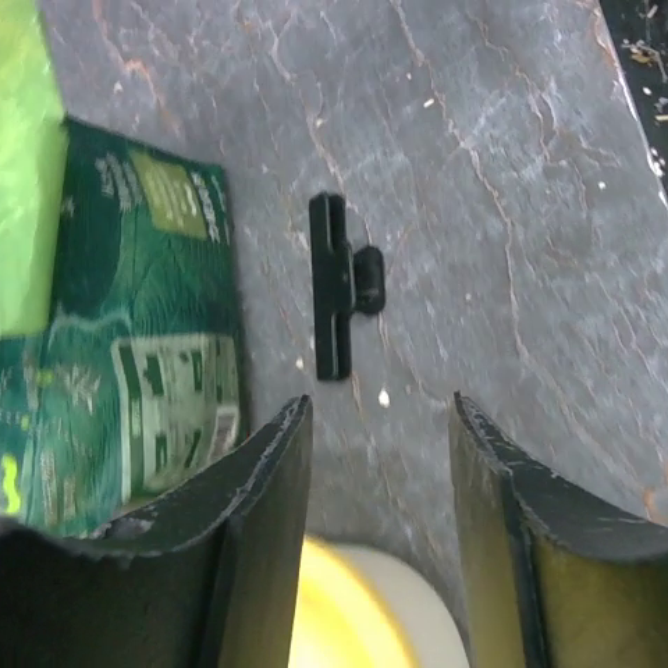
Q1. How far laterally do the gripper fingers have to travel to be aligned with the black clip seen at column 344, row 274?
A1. 21 mm left

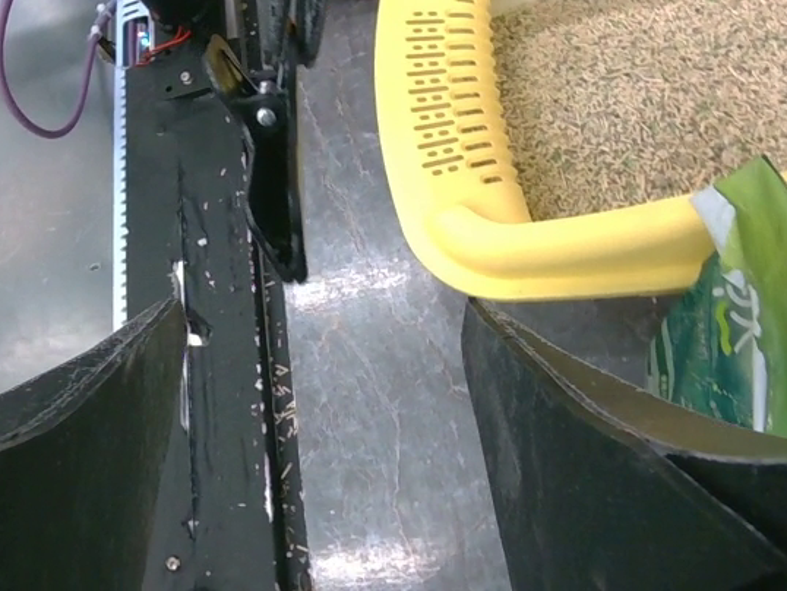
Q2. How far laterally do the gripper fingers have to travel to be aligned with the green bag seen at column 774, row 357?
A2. 162 mm right

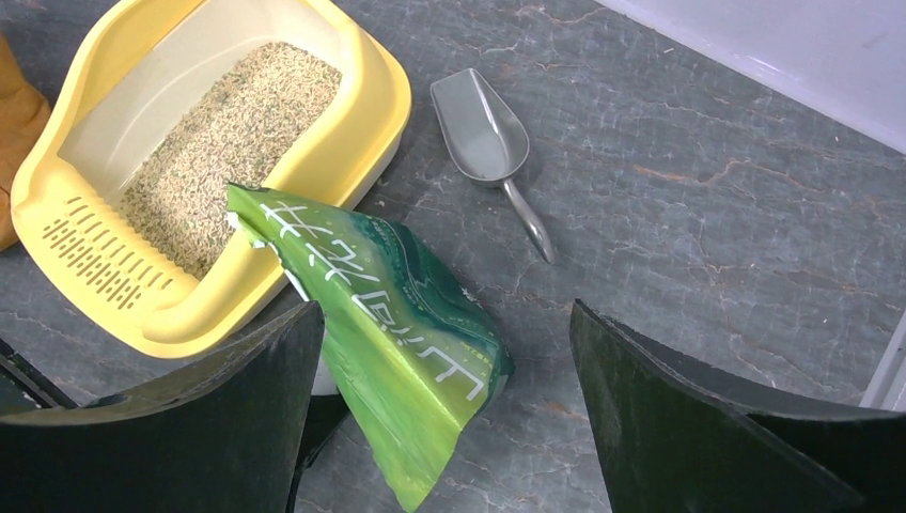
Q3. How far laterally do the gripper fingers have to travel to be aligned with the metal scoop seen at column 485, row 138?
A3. 43 mm right

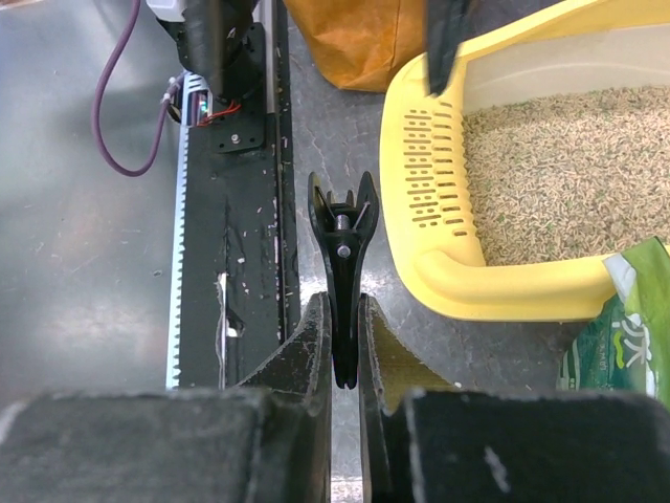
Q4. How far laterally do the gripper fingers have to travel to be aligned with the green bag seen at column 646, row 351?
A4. 165 mm right

